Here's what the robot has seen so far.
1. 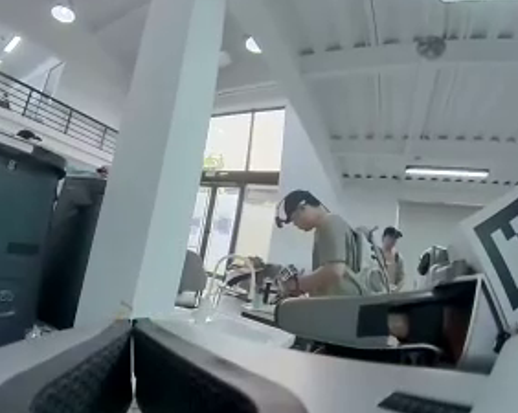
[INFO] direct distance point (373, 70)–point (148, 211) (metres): 2.36
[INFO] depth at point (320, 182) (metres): 5.96
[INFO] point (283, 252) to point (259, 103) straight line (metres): 3.44
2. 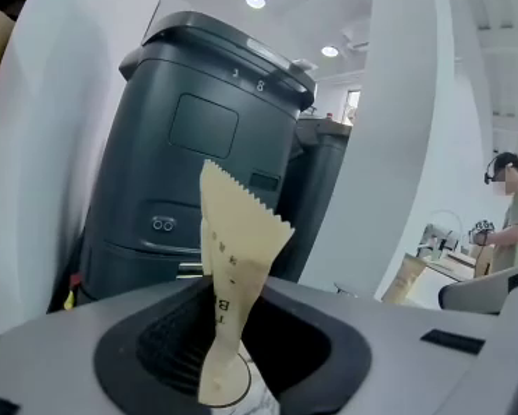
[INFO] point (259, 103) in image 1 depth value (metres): 6.66
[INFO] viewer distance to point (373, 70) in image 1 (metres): 2.33
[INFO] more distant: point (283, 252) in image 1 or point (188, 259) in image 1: point (283, 252) in image 1
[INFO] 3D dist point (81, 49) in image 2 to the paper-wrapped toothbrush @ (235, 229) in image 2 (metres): 0.56
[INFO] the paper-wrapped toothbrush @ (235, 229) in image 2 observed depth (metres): 0.09
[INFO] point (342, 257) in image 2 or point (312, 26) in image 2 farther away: point (312, 26) in image 2
